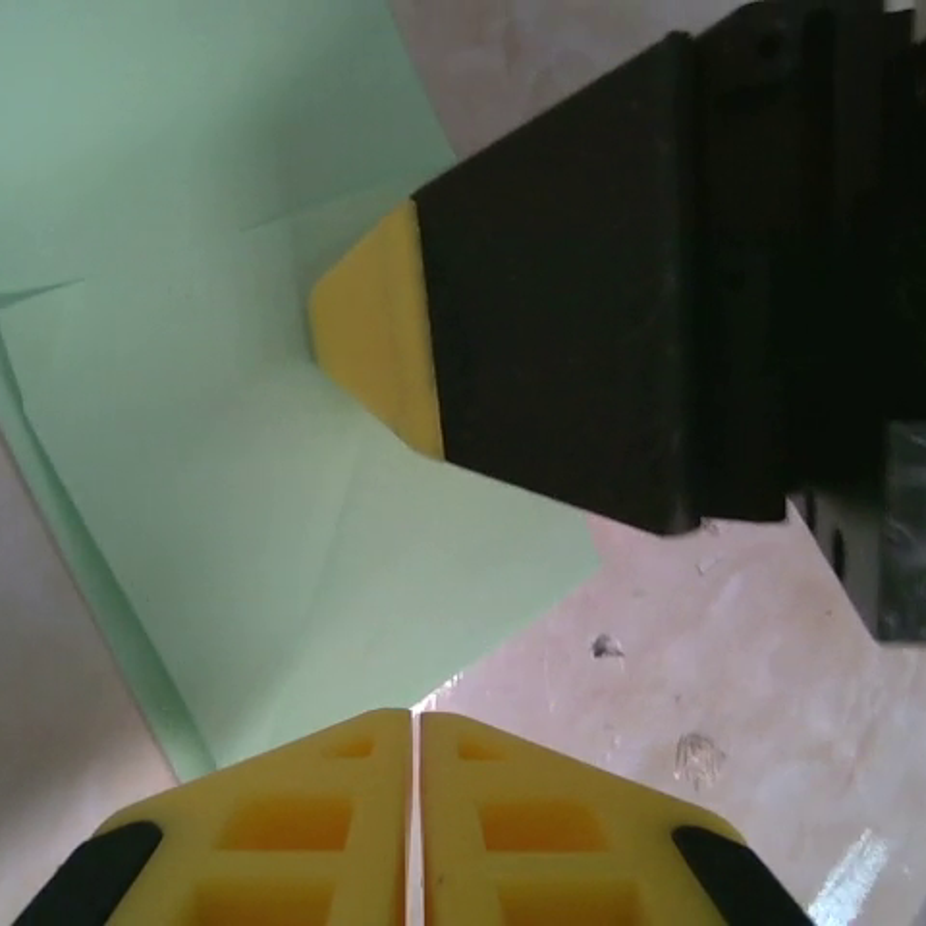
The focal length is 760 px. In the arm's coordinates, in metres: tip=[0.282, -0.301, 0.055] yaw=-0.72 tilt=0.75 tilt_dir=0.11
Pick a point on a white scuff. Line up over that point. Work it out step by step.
White scuff: pixel (855, 869)
Spot straight below the gripper: (281, 682)
Gap right in the picture: about 0.168 m
Gap up in the picture: about -0.069 m
Picture right, in the arm's axes = (cos(yaw), sin(yaw)) = (cos(-0.72), sin(-0.72)) = (0.752, -0.659)
Picture up, in the arm's axes = (-sin(yaw), cos(yaw)) = (0.659, 0.752)
Move = gap right * picture right + gap up * picture up = 0.168 * (0.752, -0.659) + (-0.069) * (0.659, 0.752) = (0.081, -0.163) m
Goal = tip + move = (0.282, -0.301) + (0.081, -0.163) = (0.363, -0.464) m
Distance to move = sqrt(0.081^2 + (-0.163)^2) = 0.182 m
Lined up already (within 0.02 m)? 0.182 >= 0.02, so no
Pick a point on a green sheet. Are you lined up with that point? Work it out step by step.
Green sheet: pixel (126, 182)
Spot straight below the gripper: (281, 682)
Gap right in the picture: about -0.029 m
Gap up in the picture: about 0.081 m
Picture right, in the arm's axes = (cos(yaw), sin(yaw)) = (cos(-0.72), sin(-0.72)) = (0.752, -0.659)
Picture up, in the arm's axes = (-sin(yaw), cos(yaw)) = (0.659, 0.752)
Move = gap right * picture right + gap up * picture up = -0.029 * (0.752, -0.659) + 0.081 * (0.659, 0.752) = (0.032, 0.080) m
Goal = tip + move = (0.282, -0.301) + (0.032, 0.080) = (0.314, -0.221) m
Distance to move = sqrt(0.032^2 + 0.080^2) = 0.086 m
Lined up (within 0.02 m)? 0.086 >= 0.02, so no
